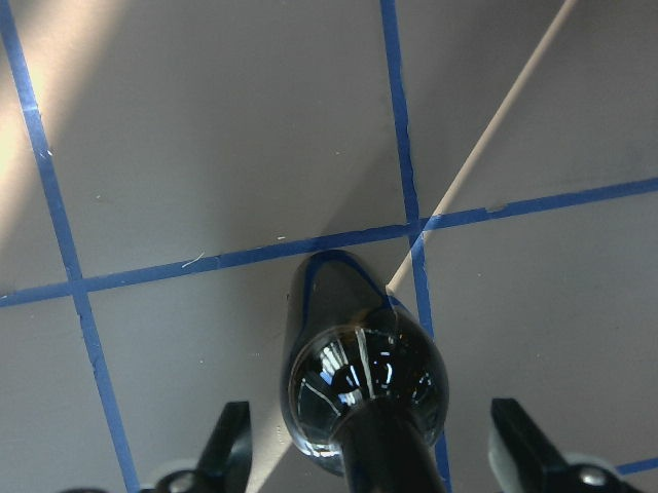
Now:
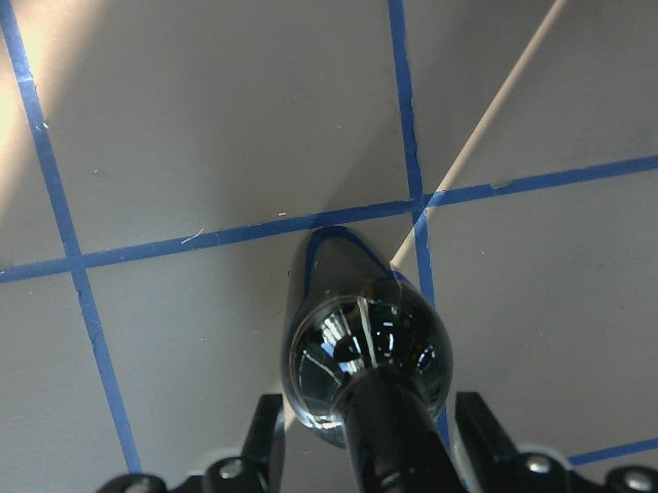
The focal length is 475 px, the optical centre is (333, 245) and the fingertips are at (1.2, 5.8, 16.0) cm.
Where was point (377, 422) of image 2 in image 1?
[373, 454]
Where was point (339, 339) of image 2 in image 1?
[338, 369]
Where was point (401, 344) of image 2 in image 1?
[398, 374]
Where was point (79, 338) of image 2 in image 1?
[80, 361]
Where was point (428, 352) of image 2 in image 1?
[424, 380]
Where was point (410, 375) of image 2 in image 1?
[407, 406]
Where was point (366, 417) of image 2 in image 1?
[363, 448]
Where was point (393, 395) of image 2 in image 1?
[390, 427]
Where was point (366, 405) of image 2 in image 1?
[364, 436]
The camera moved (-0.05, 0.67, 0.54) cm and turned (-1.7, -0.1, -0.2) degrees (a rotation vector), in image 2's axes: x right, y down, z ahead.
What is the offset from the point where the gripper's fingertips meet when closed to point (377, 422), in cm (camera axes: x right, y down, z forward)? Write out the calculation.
In image 1: (373, 454)
Lens distortion: small
With the camera's turn undone = (373, 454) rotated by (1.7, 0.1, 0.2) degrees = (373, 438)
Disparity in y = 438 - 422 = 16 px
Pixels from centre = 438 - 245 = 193 px
Depth = (focal length * move down - pixels from centre * move ahead) / disparity = (475 * 0.67 - 193 * 0.54) / 16 = (318.25 - 104.22) / 16 = 214.03 / 16 = 13.4 cm
Right of the camera = (x - centre x) * depth / focal length = (377 - 333) * 13.4 / 475 = 1.2 cm
Down from the camera = (y - centre y) * depth / focal length = (422 - 245) * 13.4 / 475 = 5.0 cm
From the fingertips = (right, down, depth) - fingertips = (1.2, 5.0, 13.4) - (1.2, 5.8, 16.0) = (0.0, -0.8, -2.6) cm
Between the fingers? maybe
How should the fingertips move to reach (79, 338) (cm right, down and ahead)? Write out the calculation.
In image 1: (80, 361)
Lens distortion: small
With the camera's turn undone = (80, 361) rotated by (1.7, 0.1, 0.2) degrees = (82, 345)
Disparity in y = 345 - 338 = 7 px, too small to triangulate
Depth ~ 34.1 cm
Right of the camera = (x - centre x) * depth / focal length = (79 - 333) * 34.1 / 475 = -18.2 cm
Down from the camera = (y - centre y) * depth / focal length = (338 - 245) * 34.1 / 475 = 6.7 cm
From the fingertips = (right, down, depth) - fingertips = (-18.2, 6.7, 34.1) - (1.2, 5.8, 16.0) = (-19.4, 0.9, 18.1) cm
Between the fingers? no
